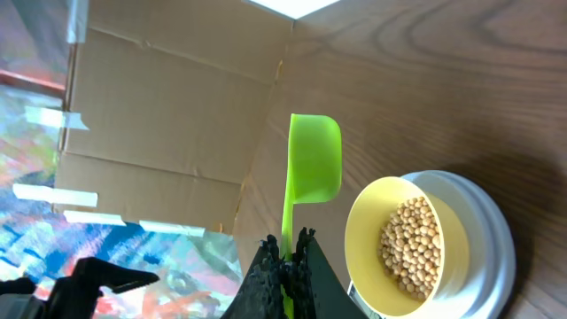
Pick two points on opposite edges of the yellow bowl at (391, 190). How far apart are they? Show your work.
Actual span ≈ 11.5 cm
Edge pixels: (366, 187), (435, 299)
Apparent span = √((435 - 366)² + (299 - 187)²) = 132 px
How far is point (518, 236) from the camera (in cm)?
23.2
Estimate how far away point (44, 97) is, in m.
0.825
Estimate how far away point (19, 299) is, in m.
0.246
